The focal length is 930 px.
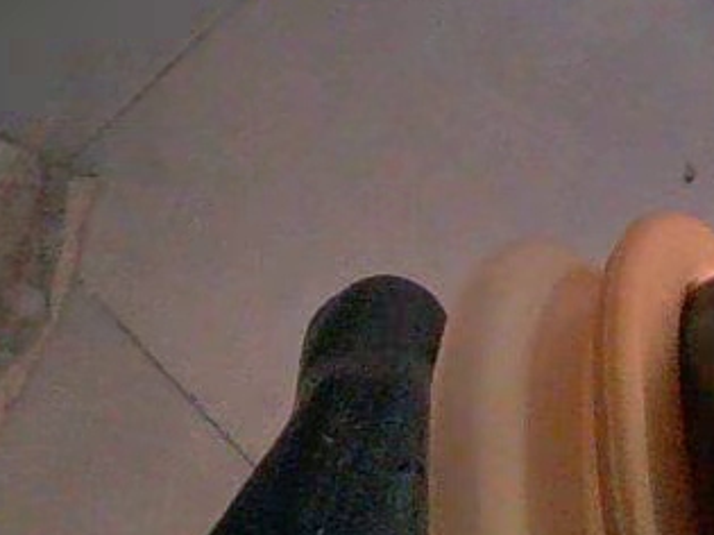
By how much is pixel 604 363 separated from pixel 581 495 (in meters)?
0.013

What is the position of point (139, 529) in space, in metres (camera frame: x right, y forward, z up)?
(-0.155, 0.693, -0.190)

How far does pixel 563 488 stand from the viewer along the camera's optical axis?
7.0 cm

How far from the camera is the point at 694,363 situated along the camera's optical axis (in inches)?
2.96

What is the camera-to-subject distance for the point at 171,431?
2.297ft

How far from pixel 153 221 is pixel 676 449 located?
66.8 centimetres

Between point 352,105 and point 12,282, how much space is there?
10.88 inches

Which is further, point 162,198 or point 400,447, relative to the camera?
point 162,198

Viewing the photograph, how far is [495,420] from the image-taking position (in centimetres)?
7.3

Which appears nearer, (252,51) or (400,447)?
(400,447)

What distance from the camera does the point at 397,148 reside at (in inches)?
27.46

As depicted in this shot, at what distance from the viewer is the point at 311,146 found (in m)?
0.706

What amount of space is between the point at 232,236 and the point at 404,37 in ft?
0.648

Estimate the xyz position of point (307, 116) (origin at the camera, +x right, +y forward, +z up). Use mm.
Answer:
(-35, 708, 113)

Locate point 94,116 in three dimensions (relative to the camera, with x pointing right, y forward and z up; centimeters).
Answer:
(-19.2, 72.2, 11.1)

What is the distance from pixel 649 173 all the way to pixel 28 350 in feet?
1.542

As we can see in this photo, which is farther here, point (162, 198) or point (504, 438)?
point (162, 198)

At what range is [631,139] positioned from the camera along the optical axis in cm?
66.9

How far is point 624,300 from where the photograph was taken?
84 millimetres

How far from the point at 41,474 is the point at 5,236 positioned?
0.174 meters

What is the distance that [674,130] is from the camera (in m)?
0.663
